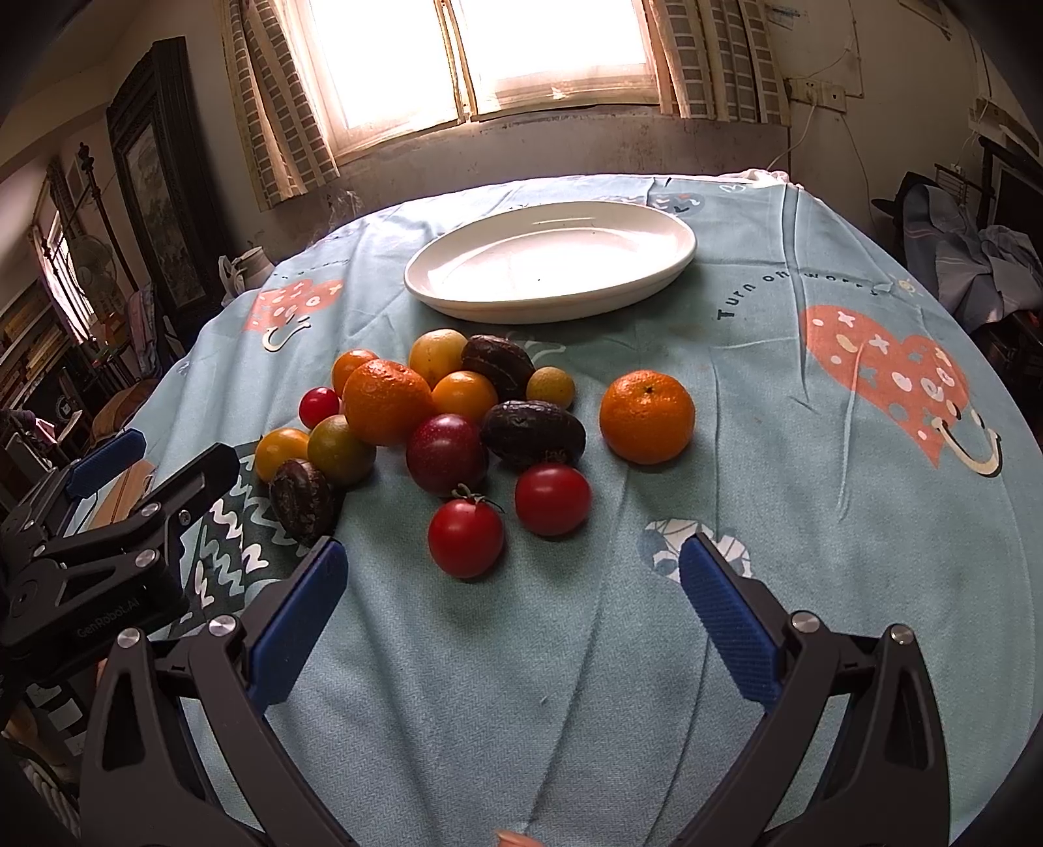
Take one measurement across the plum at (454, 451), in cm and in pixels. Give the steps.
Real size ≈ 3.5 cm
Edge pixels: (407, 466), (481, 443)
Apparent size = √((481 − 407)² + (466 − 443)²) = 77 px
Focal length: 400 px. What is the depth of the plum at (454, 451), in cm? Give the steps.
Depth = focal length × real size / apparent size = 400 × 3.5 / 77 = 18.2 cm
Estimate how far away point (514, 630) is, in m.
0.133
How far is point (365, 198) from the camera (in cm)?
111.7
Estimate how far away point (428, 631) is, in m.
0.139
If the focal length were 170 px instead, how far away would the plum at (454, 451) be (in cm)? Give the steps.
Depth = focal length × real size / apparent size = 170 × 3.5 / 77 = 7.7 cm
